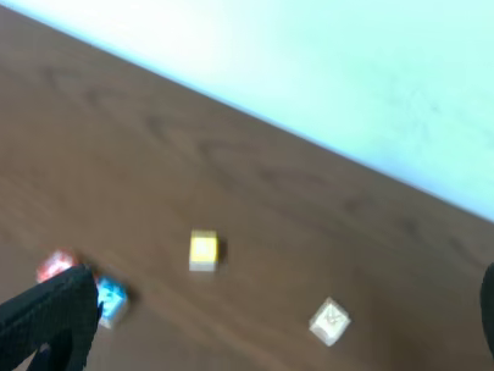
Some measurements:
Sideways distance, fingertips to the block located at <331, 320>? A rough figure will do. 5 centimetres right
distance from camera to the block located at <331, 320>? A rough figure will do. approx. 45 centimetres
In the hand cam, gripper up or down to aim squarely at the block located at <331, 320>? down
